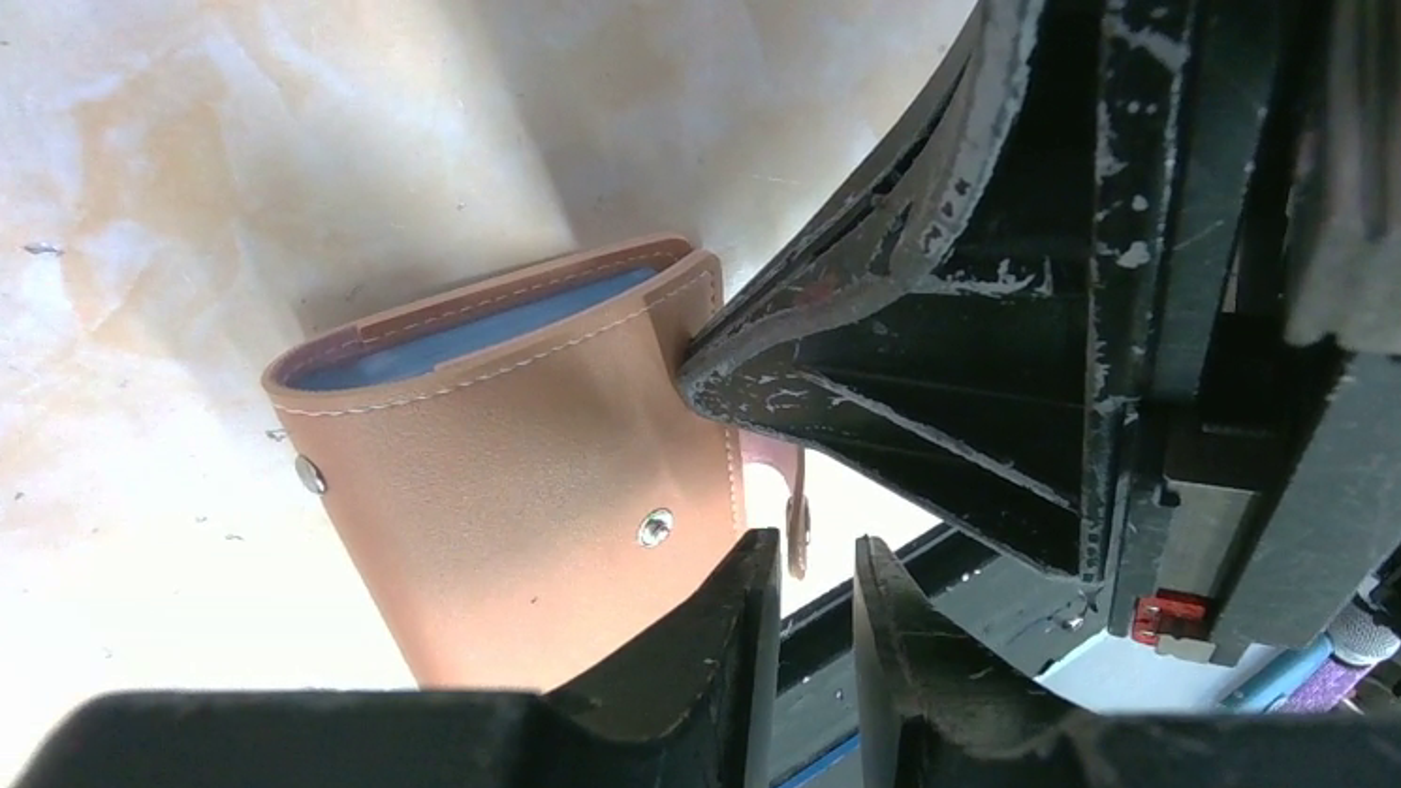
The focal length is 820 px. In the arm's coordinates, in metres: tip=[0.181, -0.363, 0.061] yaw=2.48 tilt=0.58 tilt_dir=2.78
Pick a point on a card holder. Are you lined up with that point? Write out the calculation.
Card holder: at (518, 469)
Where the gripper would land: (733, 463)
Offset right in the image ≈ -0.042 m
Offset up in the image ≈ 0.021 m
Image right, in the arm's axes = (cos(yaw), sin(yaw)) = (cos(2.48), sin(2.48)) = (-0.789, 0.614)
Image up, in the arm's axes = (-sin(yaw), cos(yaw)) = (-0.614, -0.789)
Move = offset right × image right + offset up × image up = -0.042 × (-0.789, 0.614) + 0.021 × (-0.614, -0.789) = (0.020, -0.042) m
Goal = tip + move = (0.181, -0.363) + (0.020, -0.042) = (0.201, -0.405) m
Distance to move = √(0.020² + (-0.042)²) = 0.047 m
Lined up (within 0.02 m)? 0.047 ≥ 0.02, so no
